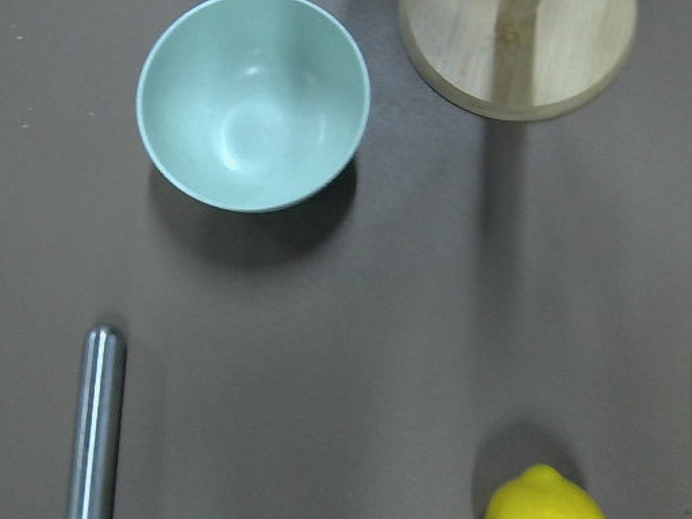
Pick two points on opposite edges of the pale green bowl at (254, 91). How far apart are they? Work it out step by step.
True span ≈ 13.3 cm
Edges: (137, 101), (368, 101)
Span in pixels = 368 - 137 = 231 px
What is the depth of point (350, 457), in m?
0.366
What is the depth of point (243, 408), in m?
0.377
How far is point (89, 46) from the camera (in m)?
0.437
